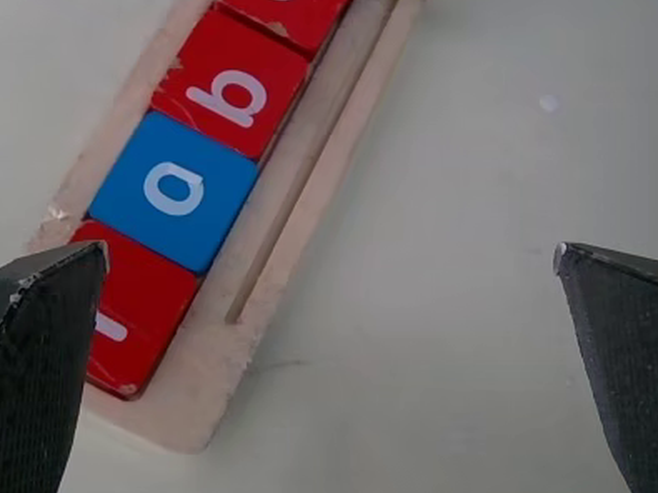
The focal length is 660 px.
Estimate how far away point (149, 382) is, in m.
0.148
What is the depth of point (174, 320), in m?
0.148
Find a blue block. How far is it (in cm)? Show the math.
Location: (175, 190)
Edges: (117, 159), (233, 222)
Span in pixels = √((233 − 117)² + (222 − 159)²) = 132 px
True span ≈ 3.1 cm
Depth = focal length × true span / span in pixels = 660 × 3.1 / 132 = 15.5 cm
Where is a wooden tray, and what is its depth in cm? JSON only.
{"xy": [179, 413], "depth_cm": 14.9}
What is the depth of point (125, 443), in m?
0.149
